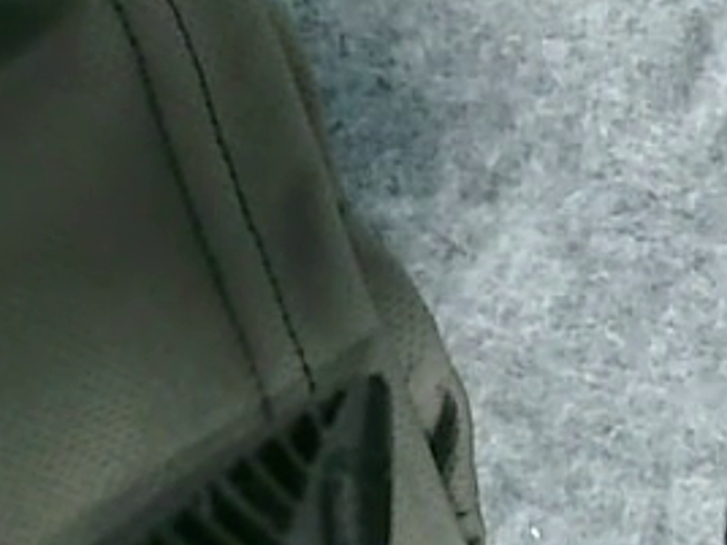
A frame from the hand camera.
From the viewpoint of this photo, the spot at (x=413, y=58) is 18 centimetres away.
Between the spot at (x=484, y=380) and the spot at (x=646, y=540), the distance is 3 centimetres.
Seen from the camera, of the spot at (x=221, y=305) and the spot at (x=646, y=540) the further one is the spot at (x=646, y=540).
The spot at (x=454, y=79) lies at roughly 18 centimetres from the camera.
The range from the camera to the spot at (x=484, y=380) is 18 centimetres.
